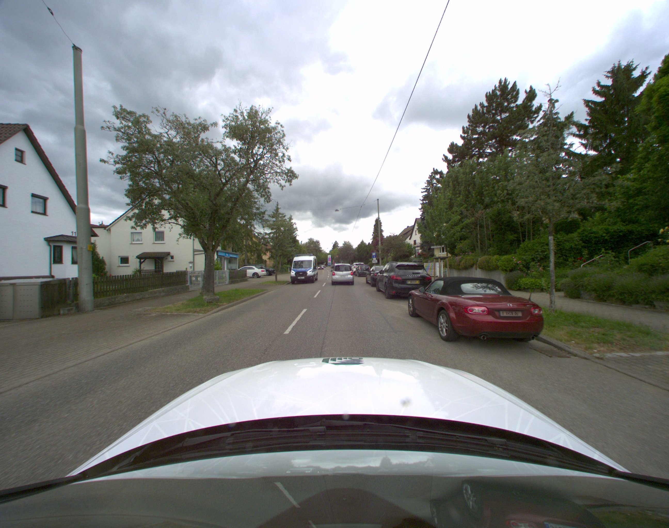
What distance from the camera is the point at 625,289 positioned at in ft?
24.0

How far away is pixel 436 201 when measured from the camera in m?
13.2

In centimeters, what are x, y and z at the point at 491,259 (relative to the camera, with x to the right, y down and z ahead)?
(823, -15, 1352)

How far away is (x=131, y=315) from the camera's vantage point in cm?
799

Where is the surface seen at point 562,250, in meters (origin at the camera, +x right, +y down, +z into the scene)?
(11.34, -0.58, 12.69)

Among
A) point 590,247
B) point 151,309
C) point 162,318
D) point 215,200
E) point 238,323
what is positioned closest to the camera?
point 238,323

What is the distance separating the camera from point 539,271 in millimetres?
11558

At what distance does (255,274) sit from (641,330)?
95.3 feet

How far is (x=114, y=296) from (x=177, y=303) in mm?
3297

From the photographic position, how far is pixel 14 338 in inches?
221

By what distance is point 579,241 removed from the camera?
1256cm

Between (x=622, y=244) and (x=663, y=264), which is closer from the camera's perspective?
(x=663, y=264)

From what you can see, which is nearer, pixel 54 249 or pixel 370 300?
pixel 370 300

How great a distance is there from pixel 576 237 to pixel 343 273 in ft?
42.0

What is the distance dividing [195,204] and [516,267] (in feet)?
49.7

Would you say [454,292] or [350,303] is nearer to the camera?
[454,292]

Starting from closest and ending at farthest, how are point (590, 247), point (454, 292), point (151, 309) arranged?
point (454, 292) → point (151, 309) → point (590, 247)

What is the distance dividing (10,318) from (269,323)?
26.9 feet

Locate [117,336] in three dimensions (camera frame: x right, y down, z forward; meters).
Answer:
(-5.15, 1.70, 5.82)

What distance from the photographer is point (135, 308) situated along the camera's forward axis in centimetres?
925

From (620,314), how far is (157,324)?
12.4 meters

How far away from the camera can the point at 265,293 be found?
581 inches

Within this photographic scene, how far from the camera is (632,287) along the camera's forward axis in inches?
281
